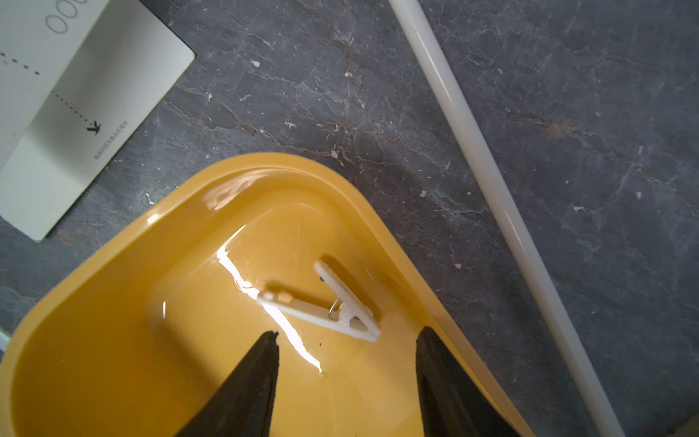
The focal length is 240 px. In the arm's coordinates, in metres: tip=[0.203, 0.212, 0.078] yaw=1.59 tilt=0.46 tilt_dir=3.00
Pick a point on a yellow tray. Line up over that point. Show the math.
Yellow tray: at (125, 349)
Where the gripper would land: (337, 295)
Error right in the picture ≈ -0.113 m
Error up in the picture ≈ -0.019 m
Picture right, in the arm's axes = (cos(yaw), sin(yaw)) = (cos(1.59), sin(1.59)) = (-0.019, 1.000)
Picture up, in the arm's axes = (-sin(yaw), cos(yaw)) = (-1.000, -0.019)
Move = error right × picture right + error up × picture up = -0.113 × (-0.019, 1.000) + (-0.019) × (-1.000, -0.019) = (0.021, -0.113) m
Goal = tip + move = (0.203, 0.212) + (0.021, -0.113) = (0.224, 0.099) m
Distance to move = √(0.021² + (-0.113)²) = 0.115 m
Lined up before the move (within 0.02 m)? 0.115 ≥ 0.02, so no
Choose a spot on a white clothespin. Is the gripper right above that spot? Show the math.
White clothespin: at (350, 321)
Where the gripper would land: (337, 295)
Error right in the picture ≈ 0.008 m
Error up in the picture ≈ -0.016 m
Picture right, in the arm's axes = (cos(yaw), sin(yaw)) = (cos(1.59), sin(1.59)) = (-0.019, 1.000)
Picture up, in the arm's axes = (-sin(yaw), cos(yaw)) = (-1.000, -0.019)
Move = error right × picture right + error up × picture up = 0.008 × (-0.019, 1.000) + (-0.016) × (-1.000, -0.019) = (0.016, 0.008) m
Goal = tip + move = (0.203, 0.212) + (0.016, 0.008) = (0.219, 0.220) m
Distance to move = √(0.016² + 0.008²) = 0.018 m
Lined up (within 0.02 m)? 0.018 < 0.02, so yes
